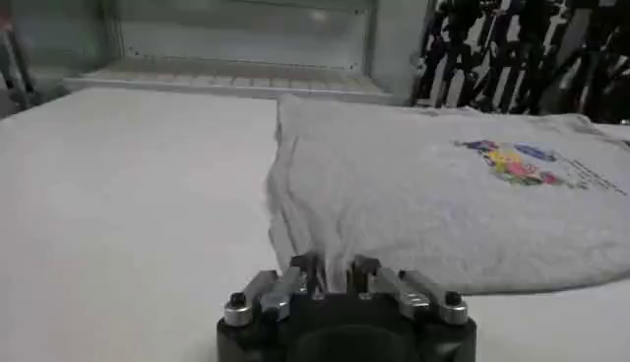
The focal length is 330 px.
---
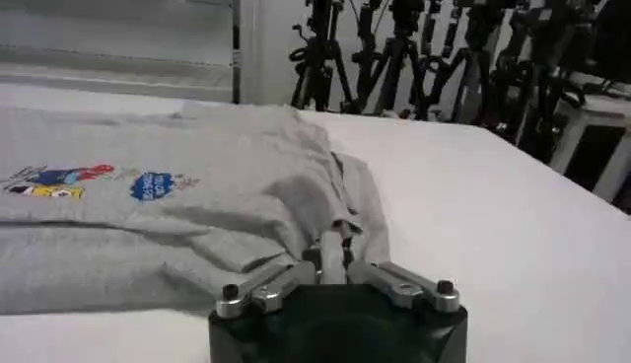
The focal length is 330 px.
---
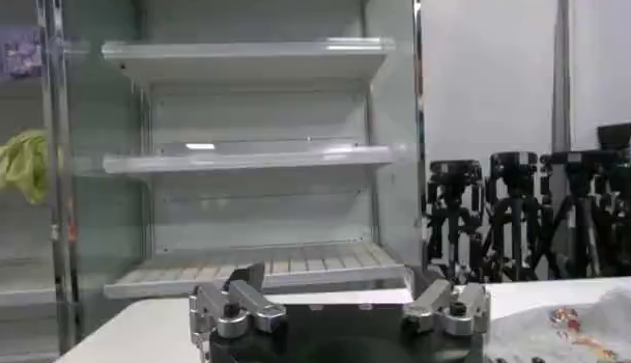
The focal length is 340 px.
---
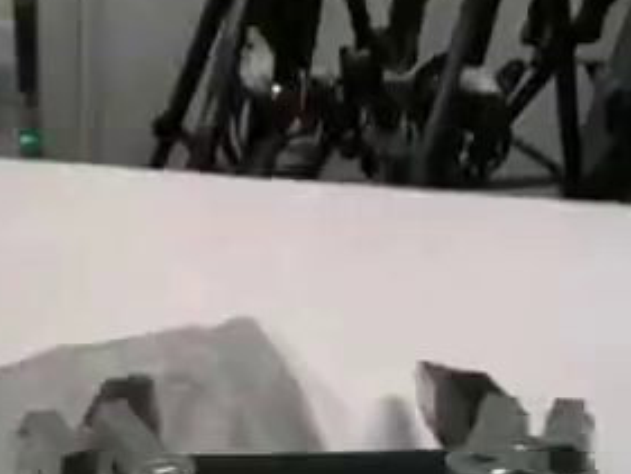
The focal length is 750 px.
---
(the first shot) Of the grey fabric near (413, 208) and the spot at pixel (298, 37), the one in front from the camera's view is the grey fabric near (413, 208).
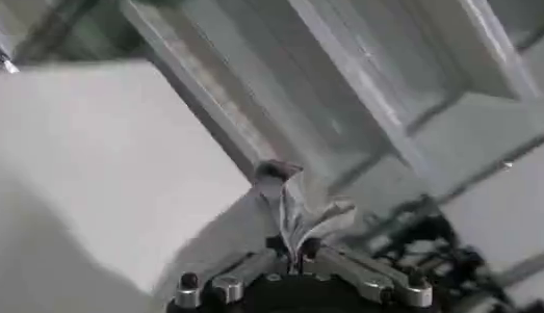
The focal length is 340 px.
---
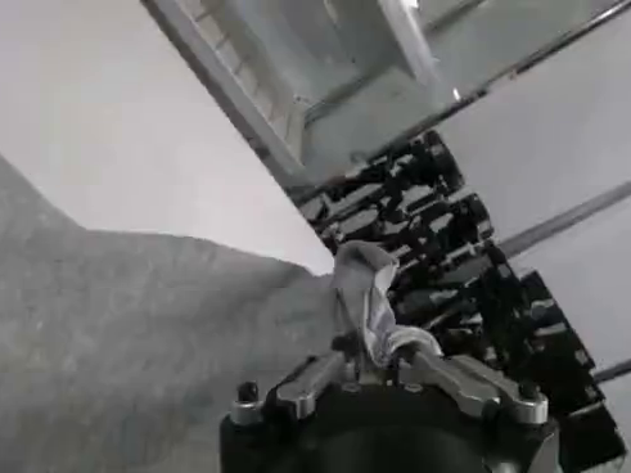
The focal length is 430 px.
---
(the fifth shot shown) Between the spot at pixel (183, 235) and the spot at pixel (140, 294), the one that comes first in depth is the spot at pixel (140, 294).
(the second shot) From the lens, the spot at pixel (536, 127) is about 46.0 inches away.
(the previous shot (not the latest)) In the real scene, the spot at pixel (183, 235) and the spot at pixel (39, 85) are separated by 9.1 inches, point to point.
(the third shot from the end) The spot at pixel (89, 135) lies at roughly 48.2 inches from the camera.
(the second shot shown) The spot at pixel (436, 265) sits 8.6 inches from the camera.
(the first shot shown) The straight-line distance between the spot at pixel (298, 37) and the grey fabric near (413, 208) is 43.3 inches.
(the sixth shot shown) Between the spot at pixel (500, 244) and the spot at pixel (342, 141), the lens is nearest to the spot at pixel (342, 141).
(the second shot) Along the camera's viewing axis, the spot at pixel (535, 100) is 44.7 inches out.
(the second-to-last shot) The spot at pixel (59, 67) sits 16.3 inches from the camera.
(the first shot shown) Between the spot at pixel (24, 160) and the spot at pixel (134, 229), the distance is 7.1 inches.
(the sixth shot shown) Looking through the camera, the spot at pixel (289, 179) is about 40.1 inches away.
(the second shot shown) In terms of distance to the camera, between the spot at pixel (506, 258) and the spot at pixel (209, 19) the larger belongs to the spot at pixel (209, 19).
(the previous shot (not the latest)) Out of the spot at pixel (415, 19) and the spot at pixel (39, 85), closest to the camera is the spot at pixel (39, 85).
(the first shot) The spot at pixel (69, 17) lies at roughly 35.5 inches from the camera.
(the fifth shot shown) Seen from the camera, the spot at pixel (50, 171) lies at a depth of 12.4 inches.
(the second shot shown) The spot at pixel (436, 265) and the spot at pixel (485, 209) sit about 4.1 inches from each other.
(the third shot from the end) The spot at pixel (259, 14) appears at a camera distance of 29.0 inches.
